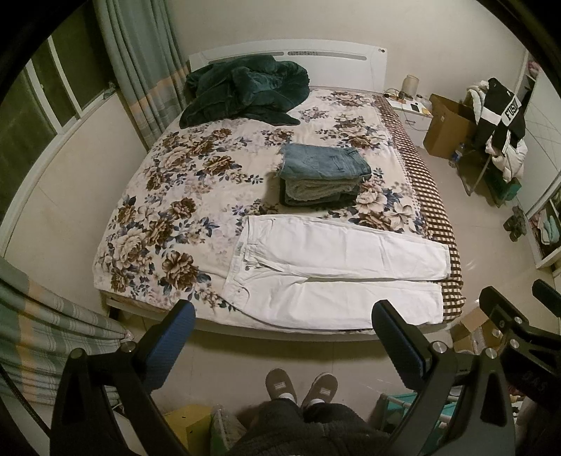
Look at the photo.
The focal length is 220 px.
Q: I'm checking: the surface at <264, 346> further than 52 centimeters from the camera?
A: Yes
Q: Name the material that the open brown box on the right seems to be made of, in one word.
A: cardboard
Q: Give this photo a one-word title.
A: Bedroom
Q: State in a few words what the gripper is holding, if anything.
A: nothing, it's empty
